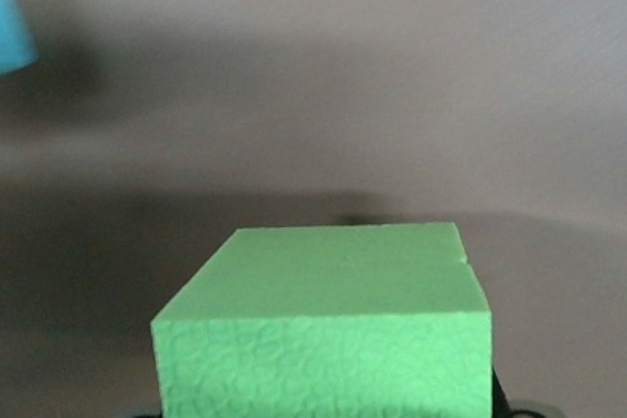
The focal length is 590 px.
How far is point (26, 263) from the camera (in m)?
0.210
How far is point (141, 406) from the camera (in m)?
0.218
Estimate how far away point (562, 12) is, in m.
0.189
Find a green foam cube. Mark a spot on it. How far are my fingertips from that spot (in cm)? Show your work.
Where the fingertips would meet: at (347, 362), depth ≈ 16.4 cm
Green foam cube: at (340, 334), depth ≈ 10.7 cm
Forward = object depth - fingertip depth = 10.7 - 16.4 = -5.7 cm
Right of the fingertips ≈ 0.2 cm
Down from the fingertips ≈ -2.6 cm
Straight-line distance = √(forward² + right² + down²) = √((-5.7)² + 0.2² + (-2.6)²) = 6.3 cm
